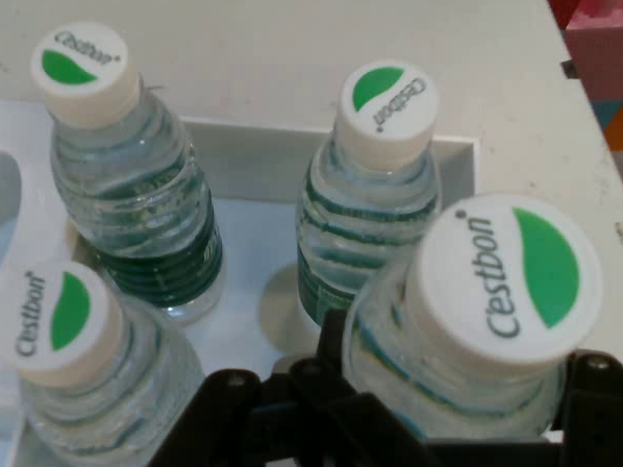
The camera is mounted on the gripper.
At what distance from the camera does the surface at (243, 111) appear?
0.433m.
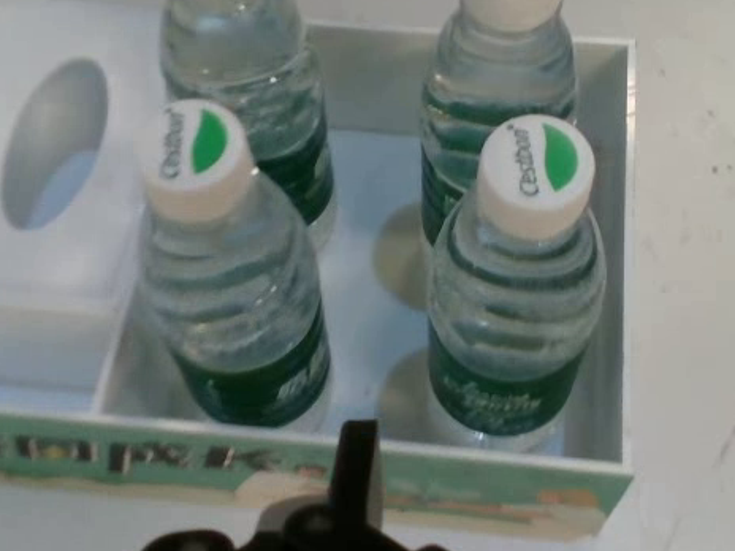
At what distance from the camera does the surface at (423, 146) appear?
0.376m.
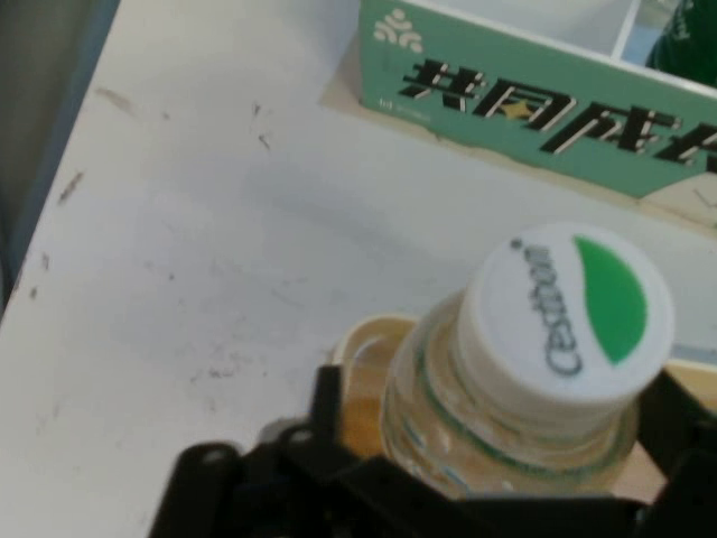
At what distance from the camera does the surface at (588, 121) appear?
0.292m.
